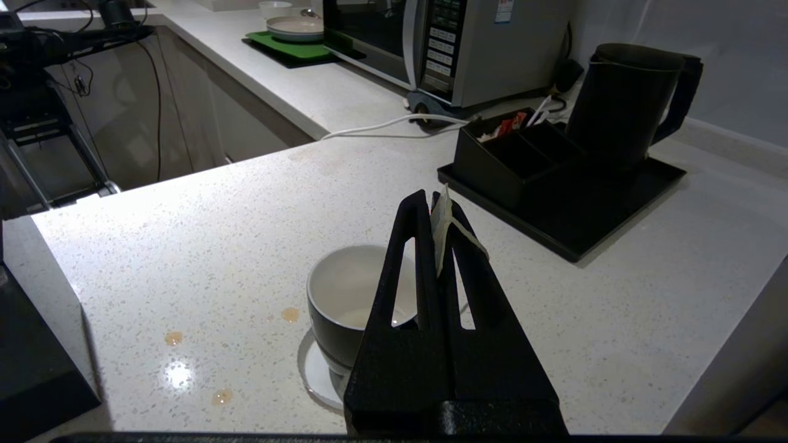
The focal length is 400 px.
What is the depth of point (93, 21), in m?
1.232
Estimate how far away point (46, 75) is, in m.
1.087
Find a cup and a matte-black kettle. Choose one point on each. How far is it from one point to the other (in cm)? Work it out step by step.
Cup: at (343, 279), depth ≈ 34.3 cm
Matte-black kettle: at (636, 72), depth ≈ 54.0 cm
Gap in the image plane ≈ 44.8 cm
Depth gap = 54.0 − 34.3 = 19.7 cm
Distance = √(gap in the image plane² + depth gap²) = √(44.8² + 19.7²) = 48.9 cm
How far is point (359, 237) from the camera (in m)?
0.497
